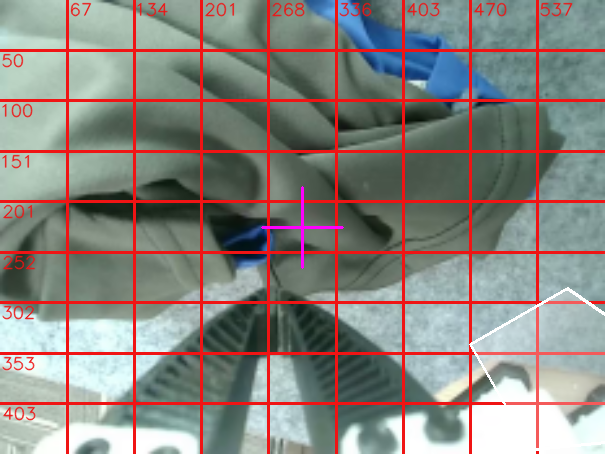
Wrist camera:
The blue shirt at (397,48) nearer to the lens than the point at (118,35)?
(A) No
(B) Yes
A

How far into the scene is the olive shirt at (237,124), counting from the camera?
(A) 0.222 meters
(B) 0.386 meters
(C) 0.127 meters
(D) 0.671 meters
C

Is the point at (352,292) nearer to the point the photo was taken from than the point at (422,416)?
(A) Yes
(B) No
B

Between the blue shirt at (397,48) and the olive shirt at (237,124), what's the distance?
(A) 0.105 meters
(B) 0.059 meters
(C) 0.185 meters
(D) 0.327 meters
A

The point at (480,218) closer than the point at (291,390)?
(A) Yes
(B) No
A

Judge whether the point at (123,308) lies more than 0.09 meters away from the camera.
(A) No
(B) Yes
B

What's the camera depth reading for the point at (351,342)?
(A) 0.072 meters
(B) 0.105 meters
B

